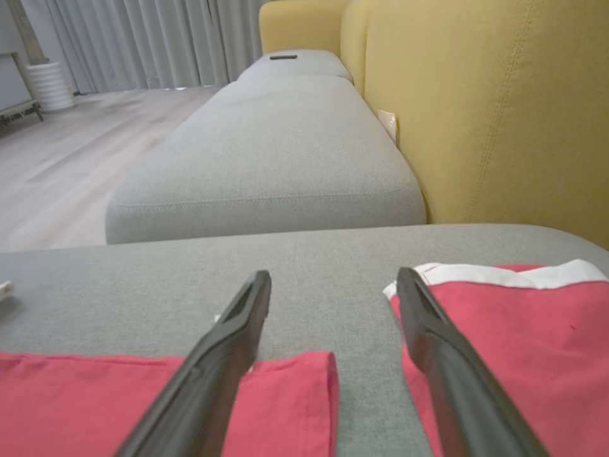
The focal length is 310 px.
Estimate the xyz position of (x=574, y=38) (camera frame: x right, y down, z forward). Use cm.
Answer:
(29.4, -20.9, 32.3)

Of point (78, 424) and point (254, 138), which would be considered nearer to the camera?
point (78, 424)

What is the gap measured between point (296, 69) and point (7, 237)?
4.281 ft

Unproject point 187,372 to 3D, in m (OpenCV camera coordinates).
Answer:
(-0.026, 0.032, 0.069)

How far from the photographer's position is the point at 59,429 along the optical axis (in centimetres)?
16.8

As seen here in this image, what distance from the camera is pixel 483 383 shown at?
0.061m

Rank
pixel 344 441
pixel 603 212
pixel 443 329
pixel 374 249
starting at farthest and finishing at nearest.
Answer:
pixel 603 212 → pixel 374 249 → pixel 344 441 → pixel 443 329

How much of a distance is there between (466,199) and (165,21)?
3.677 metres

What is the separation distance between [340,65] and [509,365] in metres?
1.830

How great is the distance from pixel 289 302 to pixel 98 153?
6.572ft

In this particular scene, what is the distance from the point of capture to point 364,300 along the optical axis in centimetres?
24.7

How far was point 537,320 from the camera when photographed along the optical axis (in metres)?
0.179

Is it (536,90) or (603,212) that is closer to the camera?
(536,90)

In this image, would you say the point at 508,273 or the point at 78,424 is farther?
the point at 508,273

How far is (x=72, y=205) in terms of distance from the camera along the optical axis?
1.295m

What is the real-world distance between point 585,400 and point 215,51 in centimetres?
380.3

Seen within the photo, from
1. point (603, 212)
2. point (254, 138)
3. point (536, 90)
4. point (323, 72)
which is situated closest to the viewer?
point (536, 90)

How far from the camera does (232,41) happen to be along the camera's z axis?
326.2 cm

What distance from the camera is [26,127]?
97.59 inches

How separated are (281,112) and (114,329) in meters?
0.703

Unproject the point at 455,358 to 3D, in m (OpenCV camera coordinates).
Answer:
(0.035, 0.030, 0.068)

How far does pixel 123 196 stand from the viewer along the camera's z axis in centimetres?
54.5

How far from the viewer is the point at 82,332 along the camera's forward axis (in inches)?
9.35
